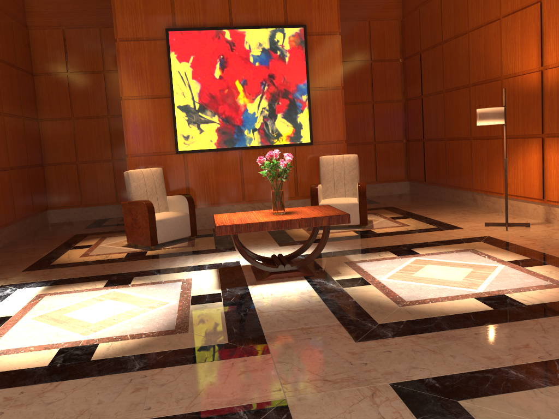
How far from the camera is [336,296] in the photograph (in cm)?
367

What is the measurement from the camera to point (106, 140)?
885 cm

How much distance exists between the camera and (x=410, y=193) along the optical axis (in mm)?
9749

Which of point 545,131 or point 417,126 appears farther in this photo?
point 417,126

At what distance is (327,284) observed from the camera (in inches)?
157

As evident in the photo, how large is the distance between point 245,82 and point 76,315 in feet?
14.0

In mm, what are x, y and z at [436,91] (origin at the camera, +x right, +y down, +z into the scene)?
(2715, -1701, 8369)

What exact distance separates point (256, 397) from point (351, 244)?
3.31m

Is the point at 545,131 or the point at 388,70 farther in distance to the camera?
the point at 388,70

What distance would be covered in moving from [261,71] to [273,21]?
29.4 inches

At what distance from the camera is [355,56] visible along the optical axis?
9441 mm

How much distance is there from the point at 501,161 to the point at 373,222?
1954mm

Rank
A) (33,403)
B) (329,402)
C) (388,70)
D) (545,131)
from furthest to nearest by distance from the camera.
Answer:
(388,70) > (545,131) > (33,403) > (329,402)

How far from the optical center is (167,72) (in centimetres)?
681

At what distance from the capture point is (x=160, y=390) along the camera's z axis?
241cm

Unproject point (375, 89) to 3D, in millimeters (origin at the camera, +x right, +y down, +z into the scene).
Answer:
(1895, -1987, 9567)

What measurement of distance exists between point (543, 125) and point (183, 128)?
4661 millimetres

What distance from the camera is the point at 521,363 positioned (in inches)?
96.4

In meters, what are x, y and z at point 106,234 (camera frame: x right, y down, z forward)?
(-2.57, 0.66, 7.18)

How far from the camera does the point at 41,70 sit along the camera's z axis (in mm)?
8571

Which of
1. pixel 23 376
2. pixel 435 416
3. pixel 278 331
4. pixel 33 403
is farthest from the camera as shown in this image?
pixel 278 331

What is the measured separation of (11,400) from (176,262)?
2738 mm

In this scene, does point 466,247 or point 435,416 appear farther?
point 466,247
